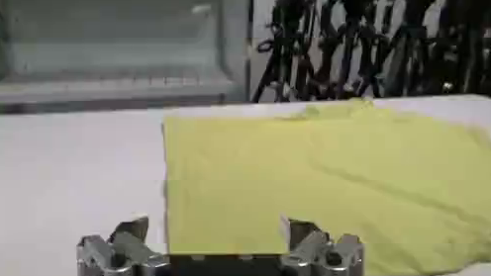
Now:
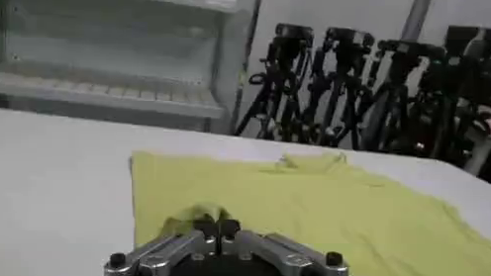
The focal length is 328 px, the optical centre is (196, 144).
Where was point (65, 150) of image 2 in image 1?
[86, 142]
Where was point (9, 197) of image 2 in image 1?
[39, 191]
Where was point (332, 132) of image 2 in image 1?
[350, 87]
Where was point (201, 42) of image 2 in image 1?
[203, 19]
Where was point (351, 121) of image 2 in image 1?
[370, 73]
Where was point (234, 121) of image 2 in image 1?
[247, 93]
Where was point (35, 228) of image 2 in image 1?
[68, 215]
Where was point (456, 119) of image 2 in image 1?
[485, 51]
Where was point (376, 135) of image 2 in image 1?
[399, 84]
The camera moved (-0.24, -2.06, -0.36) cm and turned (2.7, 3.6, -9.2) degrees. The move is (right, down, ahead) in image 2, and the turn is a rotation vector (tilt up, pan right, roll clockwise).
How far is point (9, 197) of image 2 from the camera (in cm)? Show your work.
In image 1: (39, 191)
Lens distortion: small
Corrected for the turn = (39, 191) rotated by (-2.7, -3.6, 9.2) degrees = (5, 180)
Shift in y = 180 - 197 = -17 px
Pixels from centre = 180 - 144 = 36 px
Depth = (focal length * move down - pixels from centre * move ahead) / shift = (328 * (-2.06) - 36 * (-0.36)) / (-17) = (-675.68 - (-12.96)) / (-17) = -662.72 / (-17) = 39.0 cm
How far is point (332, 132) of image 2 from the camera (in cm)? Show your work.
In image 1: (350, 87)
Lens distortion: small
Corrected for the turn = (350, 87) rotated by (-2.7, -3.6, 9.2) degrees = (330, 127)
Shift in y = 127 - 132 = -5 px, too small to triangulate
Estimated depth ~ 148.5 cm
